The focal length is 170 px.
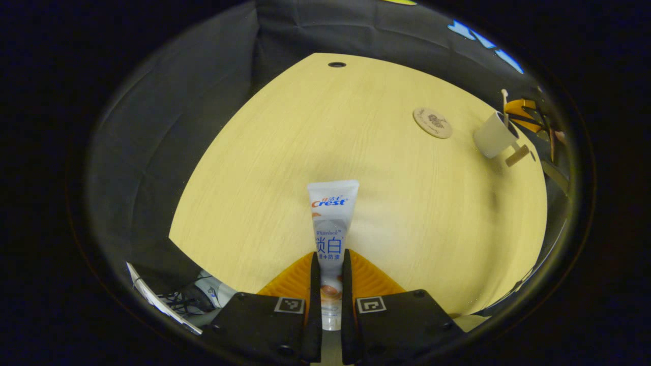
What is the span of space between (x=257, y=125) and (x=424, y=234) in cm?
36.3

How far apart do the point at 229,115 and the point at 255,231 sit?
0.68m

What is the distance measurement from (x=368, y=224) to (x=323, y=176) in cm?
10.2

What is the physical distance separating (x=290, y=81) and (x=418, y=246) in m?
0.49

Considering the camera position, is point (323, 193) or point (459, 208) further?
point (459, 208)

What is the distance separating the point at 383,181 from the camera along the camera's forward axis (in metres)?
0.24

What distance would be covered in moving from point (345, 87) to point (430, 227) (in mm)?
371

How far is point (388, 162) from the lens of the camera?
24.8 centimetres

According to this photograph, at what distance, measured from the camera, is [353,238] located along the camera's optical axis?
0.662 ft

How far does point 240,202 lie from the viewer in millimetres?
224

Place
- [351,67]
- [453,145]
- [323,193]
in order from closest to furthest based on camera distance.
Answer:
[323,193], [453,145], [351,67]

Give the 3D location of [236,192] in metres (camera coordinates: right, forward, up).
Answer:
(-0.142, 0.229, -0.011)

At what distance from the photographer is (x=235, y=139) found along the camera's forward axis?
0.881 feet

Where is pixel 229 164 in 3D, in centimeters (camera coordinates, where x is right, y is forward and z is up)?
(-17.1, 24.8, 4.4)

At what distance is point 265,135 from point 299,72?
0.906 ft

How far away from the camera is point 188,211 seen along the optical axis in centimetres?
21.9

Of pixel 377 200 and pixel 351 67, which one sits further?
pixel 351 67

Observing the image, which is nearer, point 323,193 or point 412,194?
point 323,193

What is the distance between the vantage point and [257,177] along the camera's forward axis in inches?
9.40

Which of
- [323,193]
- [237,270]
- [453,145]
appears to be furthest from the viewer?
[453,145]

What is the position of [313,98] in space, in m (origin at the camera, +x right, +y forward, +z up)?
(-0.029, 0.302, 0.213)

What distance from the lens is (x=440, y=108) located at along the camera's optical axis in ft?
0.97

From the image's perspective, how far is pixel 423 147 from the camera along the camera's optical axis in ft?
0.84
